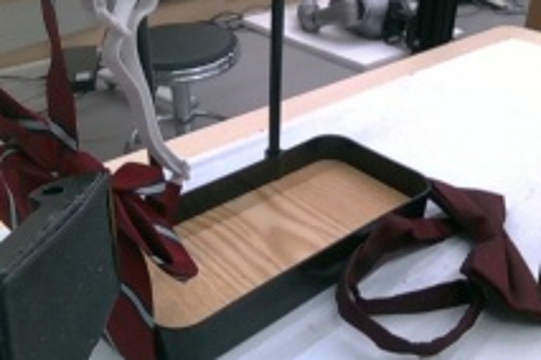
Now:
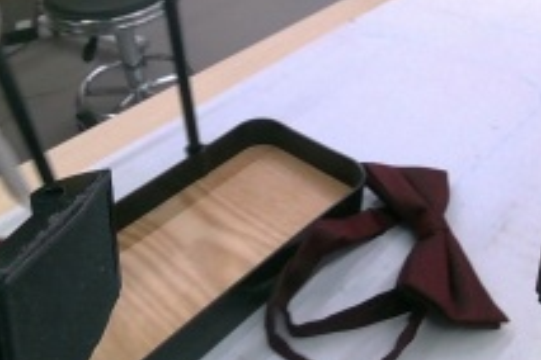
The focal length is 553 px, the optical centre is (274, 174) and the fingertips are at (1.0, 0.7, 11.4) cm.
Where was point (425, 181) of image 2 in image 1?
[484, 199]
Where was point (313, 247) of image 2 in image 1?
[383, 236]
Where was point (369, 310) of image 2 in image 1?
[432, 297]
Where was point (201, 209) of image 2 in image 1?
[275, 204]
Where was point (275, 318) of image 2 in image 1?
[346, 293]
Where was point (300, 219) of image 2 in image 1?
[366, 218]
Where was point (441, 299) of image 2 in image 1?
[502, 286]
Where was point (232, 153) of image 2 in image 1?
[304, 163]
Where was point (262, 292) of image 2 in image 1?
[332, 276]
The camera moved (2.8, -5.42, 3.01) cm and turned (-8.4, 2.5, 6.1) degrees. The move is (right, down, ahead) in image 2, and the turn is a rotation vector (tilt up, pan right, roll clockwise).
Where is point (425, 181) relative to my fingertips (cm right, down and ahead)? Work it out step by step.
Same point in image 1: (484, 199)
Lens distortion: small
With the camera's turn undone = (484, 199) rotated by (8.4, -2.5, -6.1) degrees = (455, 97)
Disparity in y = 97 − 181 = -84 px
Pixels from centre = 97 − 174 = -77 px
Depth = (focal length × move down − pixels from centre × move ahead) / disparity = (553 × (-5.42) − (-77) × 3.01) / (-84) = (-2997.26 − (-231.77)) / (-84) = -2765.49 / (-84) = 32.9 cm
Right of the camera = (x − centre x) × depth / focal length = (425 − 274) × 32.9 / 553 = 9.0 cm
Down from the camera = (y − centre y) × depth / focal length = (181 − 174) × 32.9 / 553 = 0.4 cm
From the fingertips = (right, down, depth) − fingertips = (9.0, 0.4, 32.9) − (1.0, 0.7, 11.4) = (8.0, -0.3, 21.5) cm
Between the fingers? no
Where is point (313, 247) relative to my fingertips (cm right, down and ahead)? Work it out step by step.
Same point in image 1: (383, 236)
Lens distortion: small
With the camera's turn undone = (383, 236) rotated by (8.4, -2.5, -6.1) degrees = (359, 144)
Disparity in y = 144 − 247 = -103 px
Pixels from centre = 144 − 174 = -30 px
Depth = (focal length × move down − pixels from centre × move ahead) / disparity = (553 × (-5.42) − (-30) × 3.01) / (-103) = (-2997.26 − (-90.3)) / (-103) = -2906.96 / (-103) = 28.2 cm
Right of the camera = (x − centre x) × depth / focal length = (313 − 274) × 28.2 / 553 = 2.0 cm
Down from the camera = (y − centre y) × depth / focal length = (247 − 174) × 28.2 / 553 = 3.7 cm
From the fingertips = (right, down, depth) − fingertips = (2.0, 3.7, 28.2) − (1.0, 0.7, 11.4) = (1.0, 3.0, 16.8) cm
Between the fingers? no
